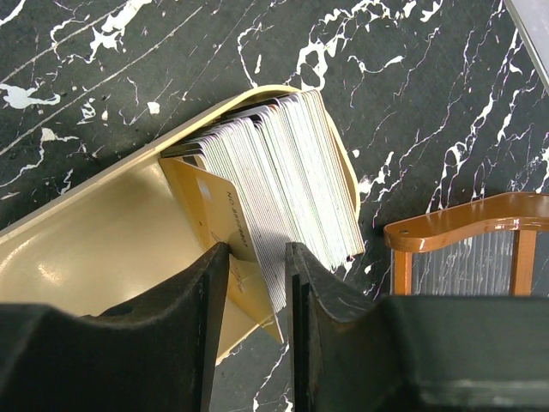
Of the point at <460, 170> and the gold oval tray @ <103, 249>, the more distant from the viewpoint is the point at <460, 170>.
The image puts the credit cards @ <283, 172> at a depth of 14.1 centimetres.
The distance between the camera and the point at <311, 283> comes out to 9.3 centimetres.
